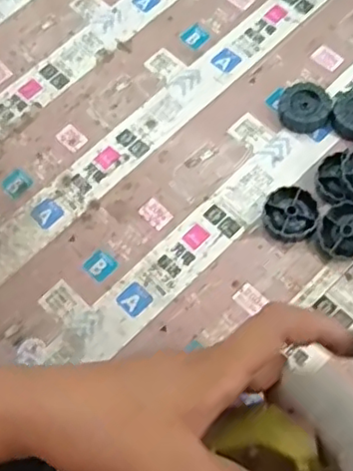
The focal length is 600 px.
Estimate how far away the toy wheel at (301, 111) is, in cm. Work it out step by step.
Edges: (276, 108), (332, 108)
Physical size ≈ 4.2 cm
Size in the image = 332 - 276 = 56 px
Distance = focal length * physical size / size in the image = 600 * 4.2 / 56 = 45.0 cm
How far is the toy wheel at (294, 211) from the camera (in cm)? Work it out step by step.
Edges: (262, 214), (319, 214)
Physical size ≈ 4.0 cm
Size in the image = 319 - 262 = 57 px
Distance = focal length * physical size / size in the image = 600 * 4.0 / 57 = 42.1 cm
